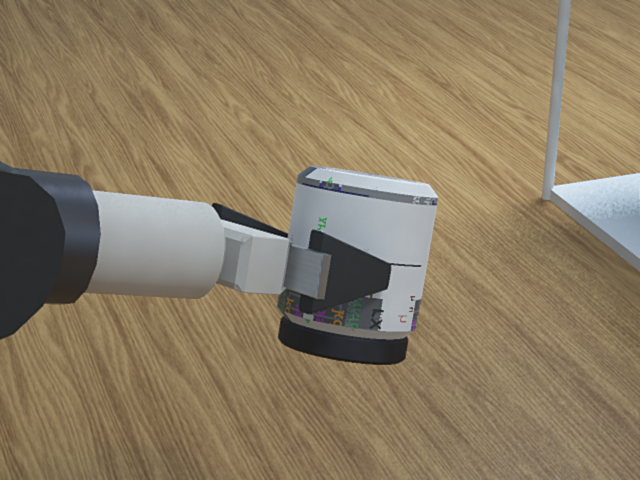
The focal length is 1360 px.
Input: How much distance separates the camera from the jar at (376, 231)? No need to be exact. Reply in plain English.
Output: It's roughly 74 centimeters from the lens.
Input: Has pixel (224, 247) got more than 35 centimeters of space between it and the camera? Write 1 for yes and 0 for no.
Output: 1
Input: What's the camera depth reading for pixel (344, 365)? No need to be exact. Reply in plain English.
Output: Pixel (344, 365) sits about 118 centimeters away.
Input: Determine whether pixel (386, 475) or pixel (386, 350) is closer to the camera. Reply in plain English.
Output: pixel (386, 350)
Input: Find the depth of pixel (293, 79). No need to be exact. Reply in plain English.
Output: About 185 centimeters from the camera.
